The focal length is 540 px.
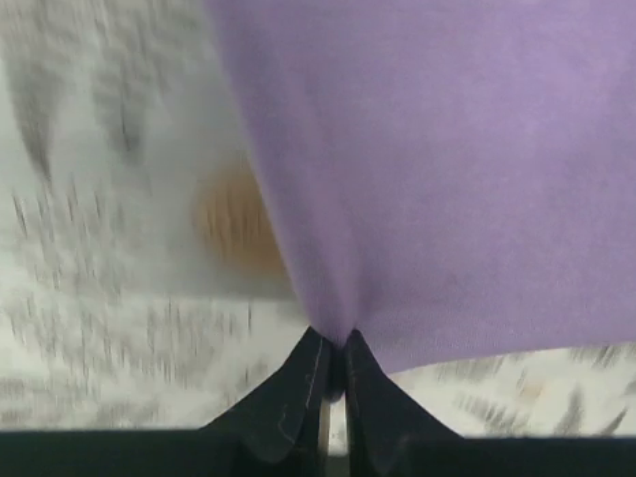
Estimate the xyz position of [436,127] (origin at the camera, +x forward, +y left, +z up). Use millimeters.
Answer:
(123, -27, 25)

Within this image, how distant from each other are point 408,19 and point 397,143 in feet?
0.09

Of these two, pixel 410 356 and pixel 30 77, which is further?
pixel 410 356

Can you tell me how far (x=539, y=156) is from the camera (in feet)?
0.42

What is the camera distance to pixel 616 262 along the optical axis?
147 millimetres

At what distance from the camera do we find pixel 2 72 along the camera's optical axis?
11.7cm

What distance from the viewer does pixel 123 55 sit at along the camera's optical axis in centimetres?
11.5

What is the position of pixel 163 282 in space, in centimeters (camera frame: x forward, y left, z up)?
(15.5, 4.4, -1.3)

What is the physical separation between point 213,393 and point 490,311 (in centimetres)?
10.0

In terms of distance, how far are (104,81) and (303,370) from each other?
7.5cm

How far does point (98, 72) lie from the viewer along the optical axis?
11.7 centimetres

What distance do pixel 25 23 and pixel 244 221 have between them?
6.3 centimetres

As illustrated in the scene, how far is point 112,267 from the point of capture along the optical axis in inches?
5.96

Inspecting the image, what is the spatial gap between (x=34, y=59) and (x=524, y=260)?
0.420 ft

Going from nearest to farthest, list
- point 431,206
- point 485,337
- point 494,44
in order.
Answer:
point 494,44 < point 431,206 < point 485,337

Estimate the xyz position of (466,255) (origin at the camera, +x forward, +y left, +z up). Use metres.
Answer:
(0.145, -0.040, -0.005)

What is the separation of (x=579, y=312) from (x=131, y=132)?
135mm

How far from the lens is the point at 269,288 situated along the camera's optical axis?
0.16 m

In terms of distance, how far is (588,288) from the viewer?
15.2 centimetres

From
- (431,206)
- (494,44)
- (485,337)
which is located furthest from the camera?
(485,337)

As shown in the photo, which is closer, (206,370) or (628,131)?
(628,131)

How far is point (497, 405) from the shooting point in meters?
0.20

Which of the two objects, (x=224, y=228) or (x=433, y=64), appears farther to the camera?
(x=224, y=228)
